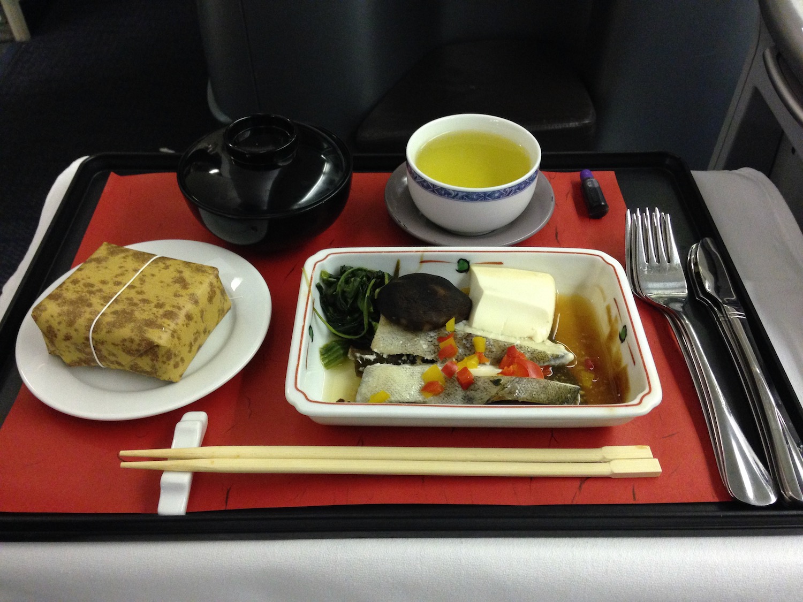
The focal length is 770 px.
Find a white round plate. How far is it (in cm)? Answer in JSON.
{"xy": [149, 389], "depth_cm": 32.0}
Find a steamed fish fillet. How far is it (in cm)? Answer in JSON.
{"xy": [456, 396], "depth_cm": 31.0}
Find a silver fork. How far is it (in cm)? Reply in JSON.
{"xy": [671, 300], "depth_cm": 35.4}
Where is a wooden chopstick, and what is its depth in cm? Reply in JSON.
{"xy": [404, 462], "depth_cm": 29.3}
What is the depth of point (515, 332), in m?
0.33
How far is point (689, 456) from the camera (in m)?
0.31
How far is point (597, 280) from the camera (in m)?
0.34
